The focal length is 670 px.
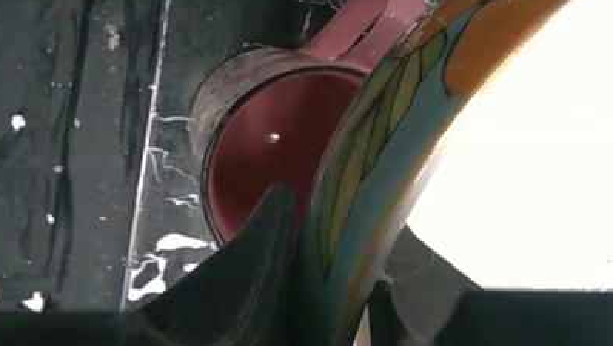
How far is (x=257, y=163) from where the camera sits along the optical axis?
24.5cm

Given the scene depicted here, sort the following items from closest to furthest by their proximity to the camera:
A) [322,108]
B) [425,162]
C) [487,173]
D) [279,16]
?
1. [425,162]
2. [487,173]
3. [322,108]
4. [279,16]

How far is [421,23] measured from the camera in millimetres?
109

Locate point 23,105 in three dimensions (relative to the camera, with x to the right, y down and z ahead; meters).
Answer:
(-0.140, -0.034, 0.336)

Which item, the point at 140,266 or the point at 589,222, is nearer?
the point at 589,222

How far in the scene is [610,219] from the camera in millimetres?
178

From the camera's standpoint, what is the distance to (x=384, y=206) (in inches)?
3.39

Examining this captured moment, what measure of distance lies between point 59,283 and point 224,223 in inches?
6.24

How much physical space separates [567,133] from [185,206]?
241 millimetres

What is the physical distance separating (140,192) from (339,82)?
6.24 inches

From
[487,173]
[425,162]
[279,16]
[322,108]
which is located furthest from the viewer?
[279,16]

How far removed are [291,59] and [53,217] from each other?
171 mm

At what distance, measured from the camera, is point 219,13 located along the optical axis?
0.34 m

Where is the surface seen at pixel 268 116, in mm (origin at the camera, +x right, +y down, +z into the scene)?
(-13, -21, 242)

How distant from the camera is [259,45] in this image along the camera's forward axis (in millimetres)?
349

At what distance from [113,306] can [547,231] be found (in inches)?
10.35

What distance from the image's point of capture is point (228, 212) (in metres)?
0.25

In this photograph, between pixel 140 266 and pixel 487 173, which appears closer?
pixel 487 173

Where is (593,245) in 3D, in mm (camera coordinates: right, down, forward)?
(79, 20, 181)

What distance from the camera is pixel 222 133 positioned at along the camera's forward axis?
23.9 centimetres

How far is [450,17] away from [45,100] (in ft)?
0.93

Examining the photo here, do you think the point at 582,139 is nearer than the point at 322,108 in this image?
Yes

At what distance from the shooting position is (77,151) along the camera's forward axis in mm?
348
